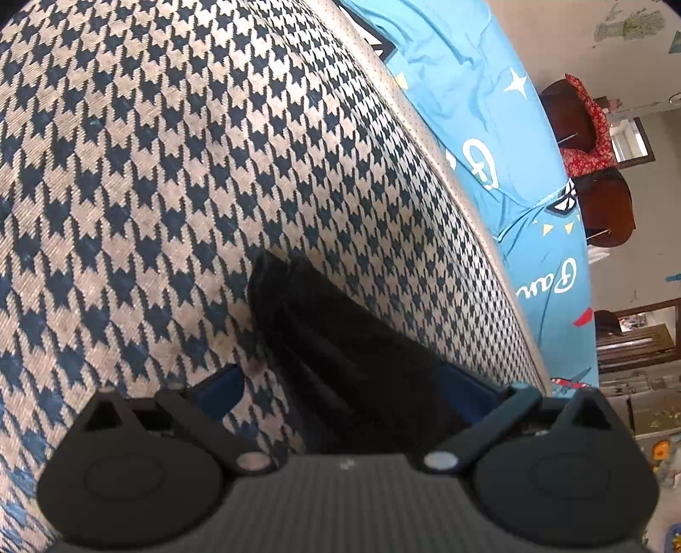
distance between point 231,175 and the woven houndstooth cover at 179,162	1.4 in.
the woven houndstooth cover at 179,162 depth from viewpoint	5.9 in.
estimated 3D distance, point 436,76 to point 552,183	9.3 in.
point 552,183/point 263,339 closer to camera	Point 263,339.
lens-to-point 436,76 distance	12.2 in.
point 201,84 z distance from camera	6.2 in.
